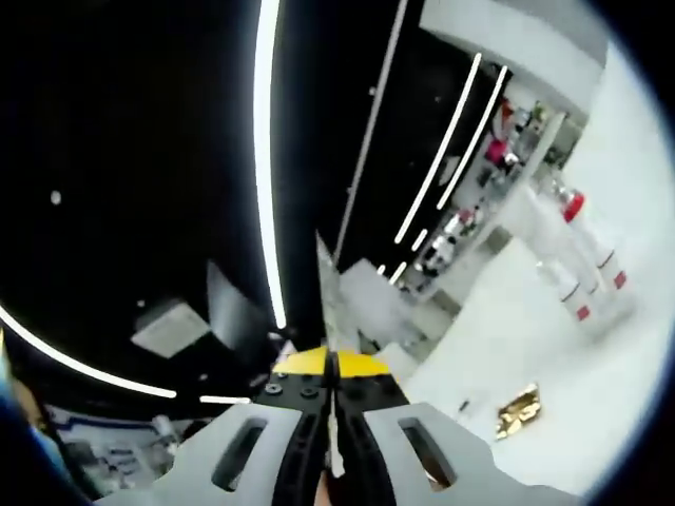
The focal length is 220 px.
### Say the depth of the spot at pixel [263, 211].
2.13 m

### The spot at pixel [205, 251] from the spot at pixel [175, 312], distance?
0.83 m

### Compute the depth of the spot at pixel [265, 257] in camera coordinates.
2.73 m

